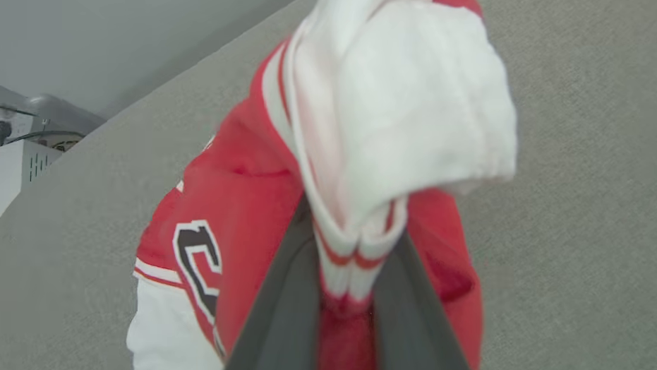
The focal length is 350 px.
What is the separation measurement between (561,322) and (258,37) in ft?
1.128

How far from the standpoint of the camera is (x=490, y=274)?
242 millimetres

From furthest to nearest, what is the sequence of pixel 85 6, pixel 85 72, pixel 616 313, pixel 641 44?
pixel 85 72
pixel 85 6
pixel 641 44
pixel 616 313

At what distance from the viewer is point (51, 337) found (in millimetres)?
300

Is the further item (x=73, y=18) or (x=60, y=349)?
(x=73, y=18)

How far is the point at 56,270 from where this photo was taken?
12.25 inches

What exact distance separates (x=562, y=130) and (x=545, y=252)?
0.296 feet

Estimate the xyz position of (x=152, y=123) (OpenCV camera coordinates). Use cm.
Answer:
(-17.0, -6.0, 32.7)

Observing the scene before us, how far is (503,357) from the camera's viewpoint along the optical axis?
0.772 feet

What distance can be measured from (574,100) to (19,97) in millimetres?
688

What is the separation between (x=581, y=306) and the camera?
232mm

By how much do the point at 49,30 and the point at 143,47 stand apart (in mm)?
120

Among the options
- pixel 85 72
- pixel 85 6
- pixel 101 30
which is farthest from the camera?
pixel 85 72

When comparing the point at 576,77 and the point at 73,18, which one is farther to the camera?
the point at 73,18

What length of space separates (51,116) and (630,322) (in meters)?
0.746

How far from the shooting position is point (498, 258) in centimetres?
24.3

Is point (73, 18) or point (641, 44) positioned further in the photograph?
point (73, 18)

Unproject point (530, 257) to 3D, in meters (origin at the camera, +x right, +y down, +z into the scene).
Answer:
(0.139, 0.050, 0.240)

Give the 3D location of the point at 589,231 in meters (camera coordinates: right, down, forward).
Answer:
(0.181, 0.032, 0.236)

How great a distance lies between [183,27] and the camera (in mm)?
510

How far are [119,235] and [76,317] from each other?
0.076 m

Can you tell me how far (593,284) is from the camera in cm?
23.2

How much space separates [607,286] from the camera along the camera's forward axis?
9.10 inches
